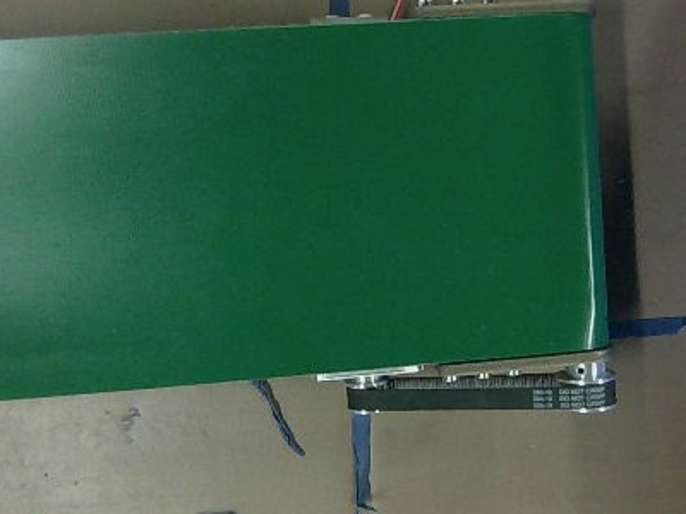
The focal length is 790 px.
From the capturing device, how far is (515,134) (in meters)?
0.342

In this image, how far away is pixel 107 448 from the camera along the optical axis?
0.424 meters

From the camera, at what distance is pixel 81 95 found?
0.342 meters

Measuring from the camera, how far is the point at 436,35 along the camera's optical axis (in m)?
0.338

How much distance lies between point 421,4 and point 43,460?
0.989 ft

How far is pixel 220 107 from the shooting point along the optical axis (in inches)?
13.46

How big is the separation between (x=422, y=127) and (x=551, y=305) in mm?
98

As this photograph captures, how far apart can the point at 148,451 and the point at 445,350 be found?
174mm

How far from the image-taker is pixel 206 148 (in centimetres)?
34.4

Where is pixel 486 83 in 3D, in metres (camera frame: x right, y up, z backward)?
(0.062, 0.076, -0.340)

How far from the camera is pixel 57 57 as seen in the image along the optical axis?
1.116ft

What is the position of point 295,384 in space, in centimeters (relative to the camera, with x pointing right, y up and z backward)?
(-2.4, -6.7, -42.1)

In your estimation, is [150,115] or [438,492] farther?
[438,492]

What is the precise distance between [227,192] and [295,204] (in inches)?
1.16

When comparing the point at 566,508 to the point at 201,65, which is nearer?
the point at 201,65

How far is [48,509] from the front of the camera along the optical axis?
1.401 ft

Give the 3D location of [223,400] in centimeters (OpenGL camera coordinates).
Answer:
(-6.1, -7.4, -42.2)

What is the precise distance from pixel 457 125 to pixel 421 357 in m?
0.103

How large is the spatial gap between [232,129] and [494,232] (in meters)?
0.122

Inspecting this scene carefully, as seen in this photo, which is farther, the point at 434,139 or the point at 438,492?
the point at 438,492

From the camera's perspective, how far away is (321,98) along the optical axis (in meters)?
0.341
